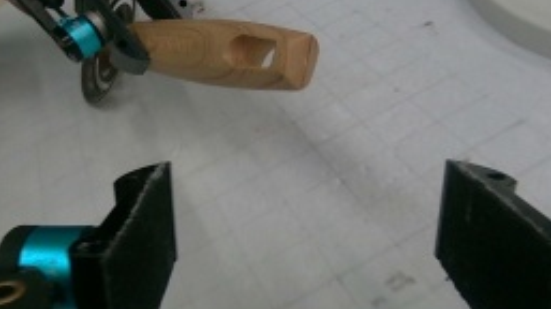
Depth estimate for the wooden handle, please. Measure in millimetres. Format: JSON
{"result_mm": 158}
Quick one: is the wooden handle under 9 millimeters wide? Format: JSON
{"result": false}
